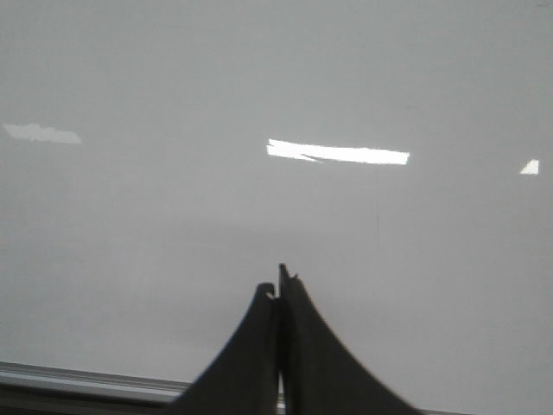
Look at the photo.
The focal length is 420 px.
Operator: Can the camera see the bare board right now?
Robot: Yes.
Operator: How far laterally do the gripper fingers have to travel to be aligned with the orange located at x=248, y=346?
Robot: This image doesn't seem to have an orange in it.
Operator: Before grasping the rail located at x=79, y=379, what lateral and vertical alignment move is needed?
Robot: Just 17.3 cm to the left and 20.7 cm down.
